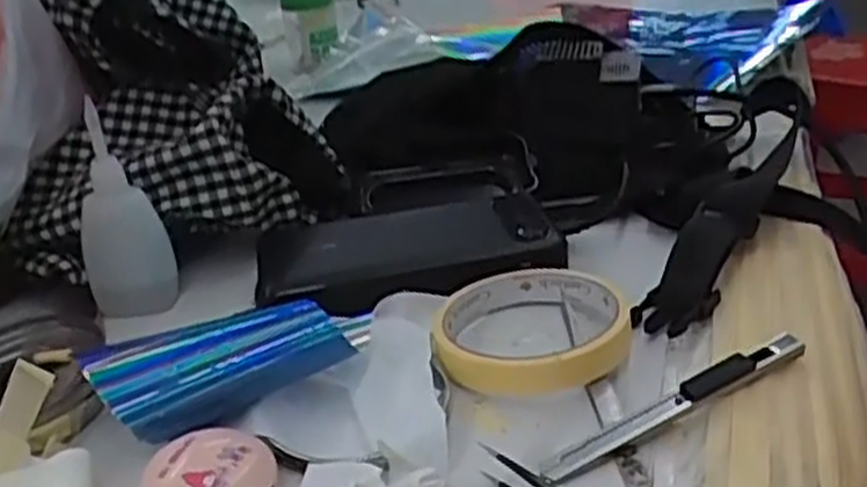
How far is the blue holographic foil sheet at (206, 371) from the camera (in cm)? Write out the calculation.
Opposite edges: (92, 387), (372, 317)
Actual size parallel to the image plane ≈ 11.7 cm
Size in pixels = sqrt((372 - 92)^2 + (387 - 317)^2) = 289 px
Focal length ≈ 920 px
Depth = focal length * actual size / size in pixels = 920 * 11.7 / 289 = 37.2 cm
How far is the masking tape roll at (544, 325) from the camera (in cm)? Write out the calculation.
Opposite edges: (433, 345), (630, 321)
Actual size parallel to the image plane ≈ 9.0 cm
Size in pixels = sqrt((630 - 433)^2 + (345 - 321)^2) = 198 px
Depth = focal length * actual size / size in pixels = 920 * 9.0 / 198 = 41.8 cm
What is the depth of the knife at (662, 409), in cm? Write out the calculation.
Opposite edges: (541, 475), (796, 339)
Actual size parallel to the image plane ≈ 11.6 cm
Size in pixels = sqrt((796 - 541)^2 + (475 - 339)^2) = 289 px
Depth = focal length * actual size / size in pixels = 920 * 11.6 / 289 = 36.9 cm
